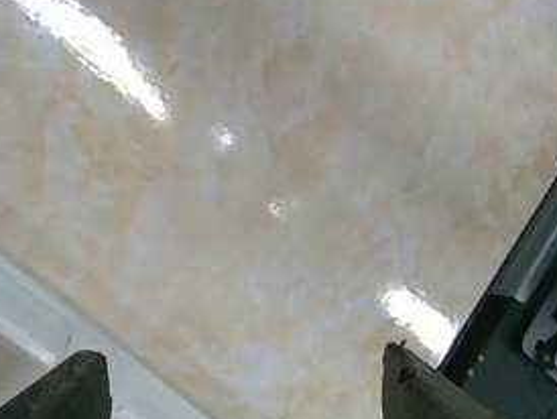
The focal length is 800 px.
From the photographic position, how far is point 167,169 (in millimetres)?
341

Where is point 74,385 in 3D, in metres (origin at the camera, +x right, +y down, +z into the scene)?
(-0.031, 0.027, 0.118)

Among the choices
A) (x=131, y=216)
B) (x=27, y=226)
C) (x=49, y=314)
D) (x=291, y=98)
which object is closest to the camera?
(x=49, y=314)

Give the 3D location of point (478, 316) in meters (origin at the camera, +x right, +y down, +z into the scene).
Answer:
(0.110, 0.059, 0.441)

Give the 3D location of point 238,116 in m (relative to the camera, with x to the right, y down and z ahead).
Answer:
(-0.018, -0.040, 0.355)

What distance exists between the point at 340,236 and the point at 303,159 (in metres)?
0.04

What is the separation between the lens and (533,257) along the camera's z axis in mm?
451

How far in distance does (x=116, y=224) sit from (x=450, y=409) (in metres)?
0.24

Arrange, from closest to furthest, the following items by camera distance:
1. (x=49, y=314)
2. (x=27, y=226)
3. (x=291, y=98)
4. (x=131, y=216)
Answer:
(x=49, y=314), (x=27, y=226), (x=131, y=216), (x=291, y=98)

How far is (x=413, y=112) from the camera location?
1.321 feet

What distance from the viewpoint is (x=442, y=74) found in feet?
1.34

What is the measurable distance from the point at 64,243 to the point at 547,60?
0.917ft

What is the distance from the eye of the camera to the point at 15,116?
1.008 ft

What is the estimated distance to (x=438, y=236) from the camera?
1.373ft

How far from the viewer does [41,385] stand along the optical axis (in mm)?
119

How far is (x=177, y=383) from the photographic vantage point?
0.35 m

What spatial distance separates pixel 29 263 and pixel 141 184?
5.7cm

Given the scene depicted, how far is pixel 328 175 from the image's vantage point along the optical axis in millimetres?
381

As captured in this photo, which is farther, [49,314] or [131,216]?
[131,216]

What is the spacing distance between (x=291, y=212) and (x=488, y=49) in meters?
0.14

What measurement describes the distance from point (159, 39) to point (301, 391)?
179mm

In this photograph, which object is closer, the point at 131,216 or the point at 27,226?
the point at 27,226
